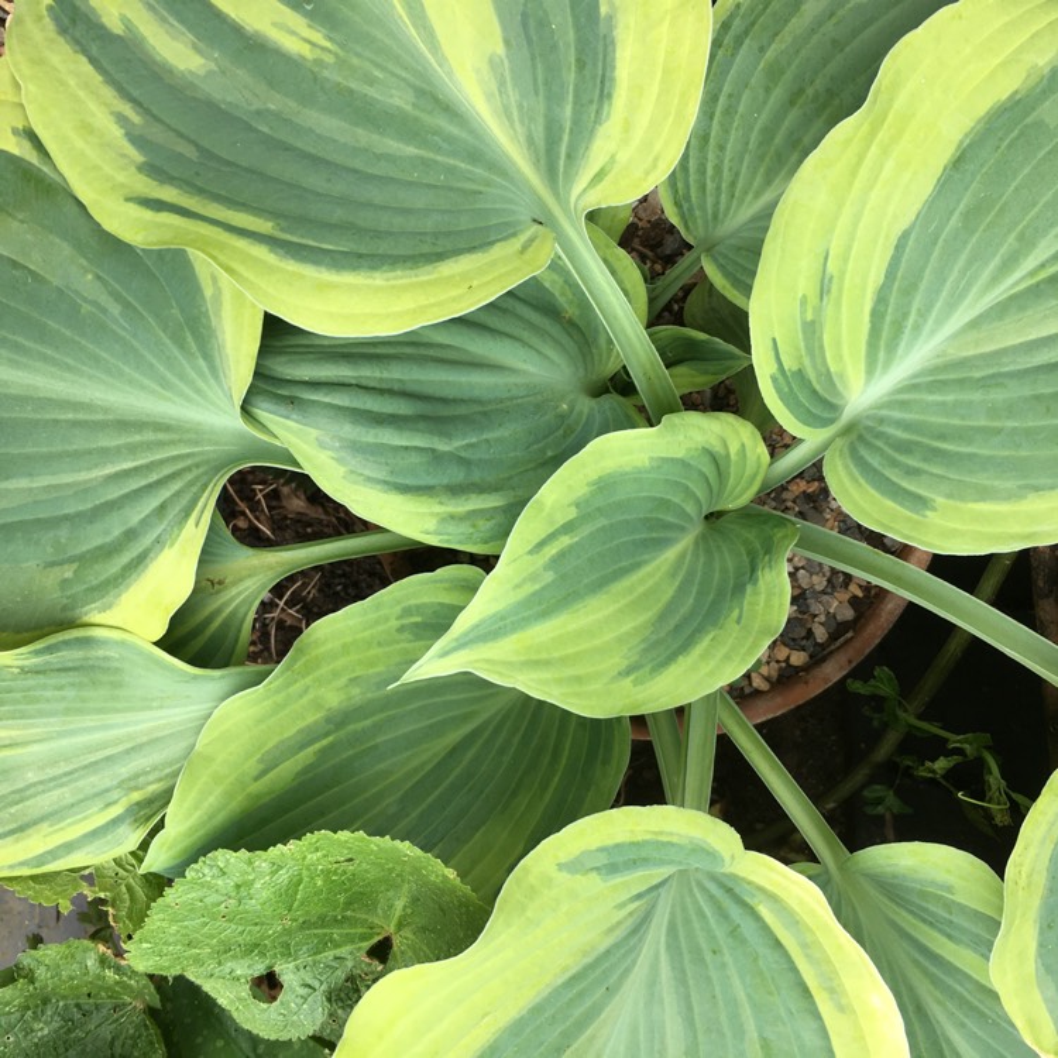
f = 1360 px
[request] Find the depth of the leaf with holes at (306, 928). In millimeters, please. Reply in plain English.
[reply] Looks like 530mm.
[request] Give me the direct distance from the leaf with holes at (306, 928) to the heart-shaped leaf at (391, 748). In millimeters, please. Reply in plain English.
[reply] Estimated: 81mm.
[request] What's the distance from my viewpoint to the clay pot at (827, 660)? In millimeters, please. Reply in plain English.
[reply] Looks like 688mm.
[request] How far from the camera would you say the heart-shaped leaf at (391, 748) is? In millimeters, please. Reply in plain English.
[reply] Estimated at 569mm.
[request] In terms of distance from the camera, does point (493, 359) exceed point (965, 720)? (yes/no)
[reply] No.
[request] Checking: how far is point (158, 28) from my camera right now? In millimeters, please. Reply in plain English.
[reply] Around 467mm.
